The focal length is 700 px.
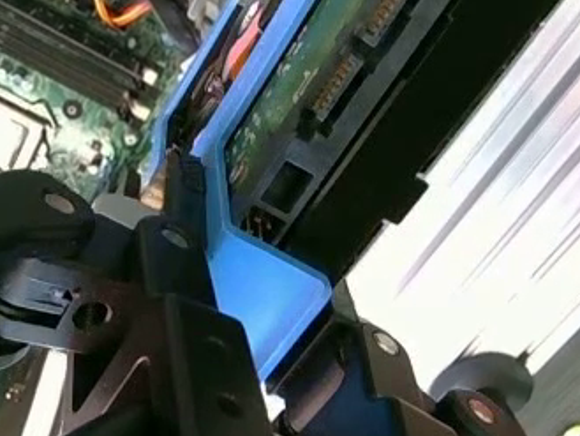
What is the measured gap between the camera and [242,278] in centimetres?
13.2

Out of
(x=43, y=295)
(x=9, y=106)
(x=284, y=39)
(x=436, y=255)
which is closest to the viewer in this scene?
(x=43, y=295)

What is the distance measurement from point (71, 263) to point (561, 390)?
1719 millimetres

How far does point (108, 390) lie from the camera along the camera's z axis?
9.5 centimetres

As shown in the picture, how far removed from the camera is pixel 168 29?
0.33 metres

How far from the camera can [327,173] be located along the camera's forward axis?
0.449 ft

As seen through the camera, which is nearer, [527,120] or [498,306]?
[527,120]

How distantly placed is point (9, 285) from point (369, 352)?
61 millimetres

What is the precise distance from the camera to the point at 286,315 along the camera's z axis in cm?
13.4

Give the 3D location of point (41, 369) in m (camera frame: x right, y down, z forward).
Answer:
(-0.168, 0.102, 0.449)

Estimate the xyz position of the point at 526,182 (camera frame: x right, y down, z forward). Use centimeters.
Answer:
(15.2, -2.2, 48.2)

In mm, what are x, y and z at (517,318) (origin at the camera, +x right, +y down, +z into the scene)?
(164, 74, 530)

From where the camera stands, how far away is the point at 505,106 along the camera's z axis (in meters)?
0.46

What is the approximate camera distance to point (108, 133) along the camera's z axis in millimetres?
414

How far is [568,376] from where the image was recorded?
1.63 meters

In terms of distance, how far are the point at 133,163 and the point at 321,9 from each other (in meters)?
0.30

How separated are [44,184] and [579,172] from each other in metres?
0.44

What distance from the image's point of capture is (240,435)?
0.08m

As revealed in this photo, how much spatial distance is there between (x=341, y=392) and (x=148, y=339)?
4.4 cm

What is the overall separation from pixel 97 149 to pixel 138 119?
3.7cm

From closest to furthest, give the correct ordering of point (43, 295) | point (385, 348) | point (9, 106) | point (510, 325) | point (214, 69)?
point (43, 295) → point (385, 348) → point (214, 69) → point (9, 106) → point (510, 325)

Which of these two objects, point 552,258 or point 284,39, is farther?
point 552,258
